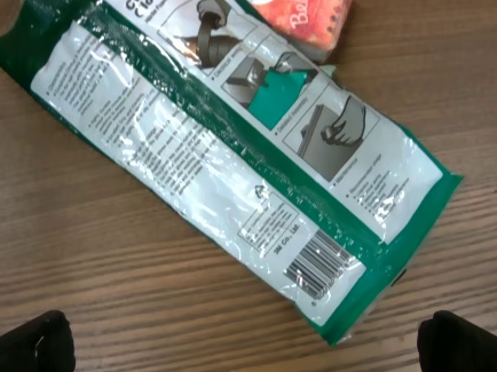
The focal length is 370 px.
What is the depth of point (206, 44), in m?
0.214
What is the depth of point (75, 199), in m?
0.245
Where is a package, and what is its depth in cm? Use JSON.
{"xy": [308, 184], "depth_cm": 22.4}
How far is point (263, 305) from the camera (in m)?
0.259
